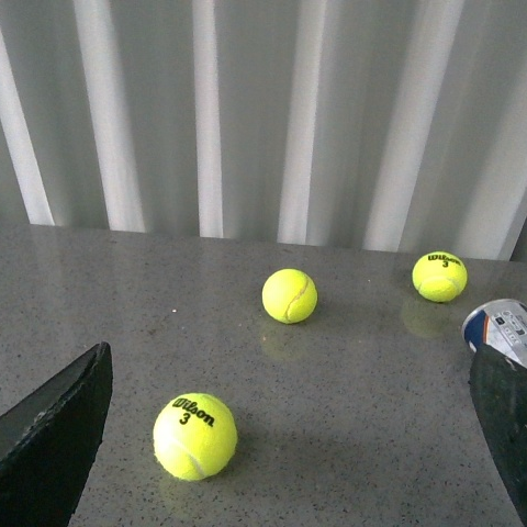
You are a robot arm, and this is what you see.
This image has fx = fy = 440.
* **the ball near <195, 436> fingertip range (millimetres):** 256
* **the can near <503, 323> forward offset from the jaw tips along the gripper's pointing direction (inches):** 10.1
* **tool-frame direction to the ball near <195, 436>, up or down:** down
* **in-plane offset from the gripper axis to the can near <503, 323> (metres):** right by 0.236 / down by 0.183
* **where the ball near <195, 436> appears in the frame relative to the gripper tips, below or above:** below
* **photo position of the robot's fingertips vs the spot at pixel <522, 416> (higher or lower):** higher
